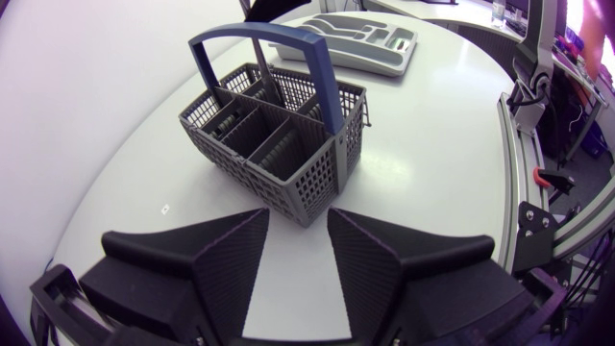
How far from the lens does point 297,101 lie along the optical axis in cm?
32.4

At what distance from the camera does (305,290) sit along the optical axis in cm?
21.9

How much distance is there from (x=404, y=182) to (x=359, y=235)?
0.249 meters

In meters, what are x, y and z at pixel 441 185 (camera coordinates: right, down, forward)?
(0.205, 0.040, 0.262)

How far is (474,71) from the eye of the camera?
409 mm

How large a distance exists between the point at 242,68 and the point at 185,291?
1.153ft

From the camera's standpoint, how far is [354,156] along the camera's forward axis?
0.286 metres

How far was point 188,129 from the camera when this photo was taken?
10.76 inches

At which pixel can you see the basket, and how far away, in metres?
(279,135), 0.242 metres

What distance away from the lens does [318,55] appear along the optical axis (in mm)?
147

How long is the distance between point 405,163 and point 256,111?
0.224 metres

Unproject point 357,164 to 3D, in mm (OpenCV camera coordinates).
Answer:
(88, 12, 315)

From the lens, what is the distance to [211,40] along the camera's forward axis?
0.680m

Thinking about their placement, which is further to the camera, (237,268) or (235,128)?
(235,128)

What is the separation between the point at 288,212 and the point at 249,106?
14.9cm

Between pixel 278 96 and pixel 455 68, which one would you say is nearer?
pixel 278 96

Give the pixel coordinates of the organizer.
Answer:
(385, 53)

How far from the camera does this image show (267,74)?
0.968 ft

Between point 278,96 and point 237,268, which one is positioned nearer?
point 237,268
